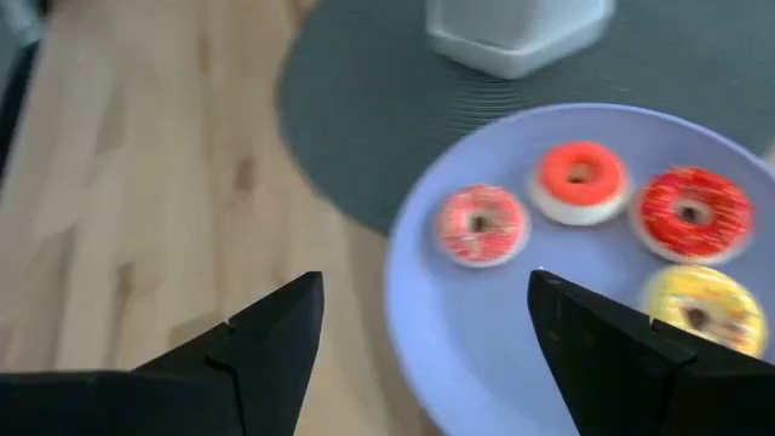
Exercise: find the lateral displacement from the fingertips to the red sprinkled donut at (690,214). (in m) 0.134 m right
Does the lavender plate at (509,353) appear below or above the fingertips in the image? below
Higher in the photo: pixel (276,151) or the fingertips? pixel (276,151)
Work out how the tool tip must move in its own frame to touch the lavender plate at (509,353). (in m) 0.051 m right, 0.083 m down, 0.073 m forward
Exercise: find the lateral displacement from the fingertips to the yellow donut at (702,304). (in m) 0.127 m right
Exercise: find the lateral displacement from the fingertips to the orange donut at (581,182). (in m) 0.091 m right
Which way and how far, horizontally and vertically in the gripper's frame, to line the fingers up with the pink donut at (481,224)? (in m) 0.040 m right, 0.025 m down
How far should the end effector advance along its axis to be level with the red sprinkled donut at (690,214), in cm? 8.1 cm
